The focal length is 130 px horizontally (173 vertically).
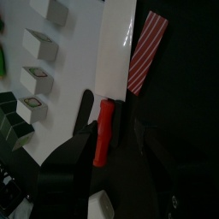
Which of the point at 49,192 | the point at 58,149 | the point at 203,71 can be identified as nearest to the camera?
the point at 49,192

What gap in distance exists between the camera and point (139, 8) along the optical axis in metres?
0.168

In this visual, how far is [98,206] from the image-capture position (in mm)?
208

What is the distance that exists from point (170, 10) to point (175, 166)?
140mm

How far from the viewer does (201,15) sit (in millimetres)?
144

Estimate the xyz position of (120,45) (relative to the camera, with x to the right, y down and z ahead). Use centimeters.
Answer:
(1.4, -6.4, 18.1)

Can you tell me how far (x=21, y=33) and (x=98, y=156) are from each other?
227mm

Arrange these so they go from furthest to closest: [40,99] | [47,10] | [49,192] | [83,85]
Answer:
[40,99]
[83,85]
[47,10]
[49,192]

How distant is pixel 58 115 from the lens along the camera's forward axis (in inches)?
9.67

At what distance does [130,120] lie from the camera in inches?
7.65

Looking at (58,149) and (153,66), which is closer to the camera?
(58,149)

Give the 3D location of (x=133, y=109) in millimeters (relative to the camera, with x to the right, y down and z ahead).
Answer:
(33, 0, 190)

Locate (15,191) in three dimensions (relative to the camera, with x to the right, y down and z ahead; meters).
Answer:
(-0.236, 0.153, 0.329)

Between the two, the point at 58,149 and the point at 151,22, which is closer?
the point at 58,149

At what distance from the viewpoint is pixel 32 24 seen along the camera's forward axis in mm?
237

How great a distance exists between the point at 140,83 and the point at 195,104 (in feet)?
0.220

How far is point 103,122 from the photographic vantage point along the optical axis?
0.611ft

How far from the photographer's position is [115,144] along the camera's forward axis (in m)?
0.192

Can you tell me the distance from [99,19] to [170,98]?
0.126 m

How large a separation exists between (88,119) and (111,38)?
3.94 inches

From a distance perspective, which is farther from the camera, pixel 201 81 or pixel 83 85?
pixel 83 85

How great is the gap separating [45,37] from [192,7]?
20.3 centimetres

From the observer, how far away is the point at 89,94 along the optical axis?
21.4 cm
